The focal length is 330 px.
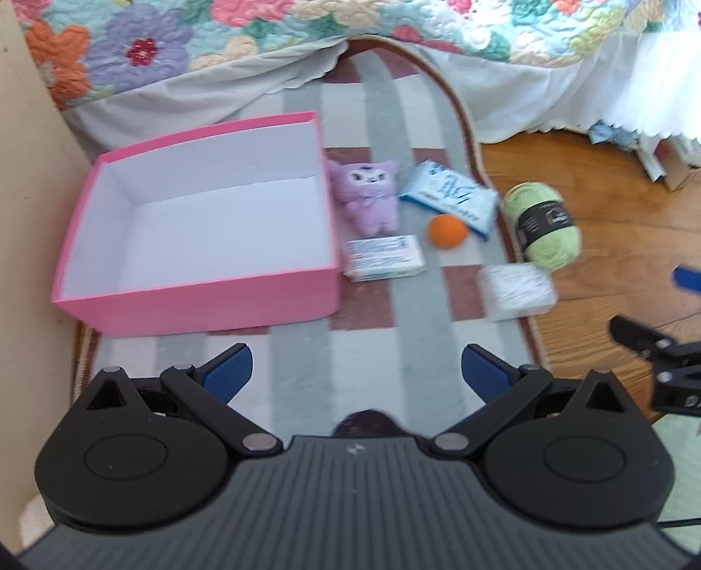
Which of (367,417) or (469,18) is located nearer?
(367,417)

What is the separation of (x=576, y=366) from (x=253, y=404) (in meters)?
0.378

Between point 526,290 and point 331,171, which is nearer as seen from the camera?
point 526,290

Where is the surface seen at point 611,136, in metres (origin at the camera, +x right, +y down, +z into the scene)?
(0.562, -0.290, 0.501)

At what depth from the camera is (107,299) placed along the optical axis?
225mm

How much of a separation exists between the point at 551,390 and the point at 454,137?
469 mm

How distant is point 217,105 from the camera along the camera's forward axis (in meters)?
0.436

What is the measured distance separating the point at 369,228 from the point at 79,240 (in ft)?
1.100

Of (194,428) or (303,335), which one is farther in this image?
(303,335)

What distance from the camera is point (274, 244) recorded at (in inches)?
14.81

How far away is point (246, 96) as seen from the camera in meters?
0.449

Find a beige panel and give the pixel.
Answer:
(31, 184)

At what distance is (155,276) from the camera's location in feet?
1.138

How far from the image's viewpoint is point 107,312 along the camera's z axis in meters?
0.246

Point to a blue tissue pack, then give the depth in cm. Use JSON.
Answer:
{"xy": [451, 197], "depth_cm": 40.1}

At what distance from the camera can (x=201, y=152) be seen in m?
0.347

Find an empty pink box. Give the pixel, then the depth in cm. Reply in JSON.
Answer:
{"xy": [109, 302], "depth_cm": 23.1}

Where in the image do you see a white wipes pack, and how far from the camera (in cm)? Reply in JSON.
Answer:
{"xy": [383, 257], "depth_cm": 35.3}

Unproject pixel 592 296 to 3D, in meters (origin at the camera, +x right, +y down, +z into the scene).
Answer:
(0.341, 0.038, 0.374)

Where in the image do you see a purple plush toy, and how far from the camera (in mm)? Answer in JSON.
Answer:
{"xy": [366, 197], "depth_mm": 374}

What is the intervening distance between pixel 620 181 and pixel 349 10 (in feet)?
2.011

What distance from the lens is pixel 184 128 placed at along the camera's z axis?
43.5cm

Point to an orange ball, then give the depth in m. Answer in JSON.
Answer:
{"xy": [446, 232], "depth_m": 0.365}
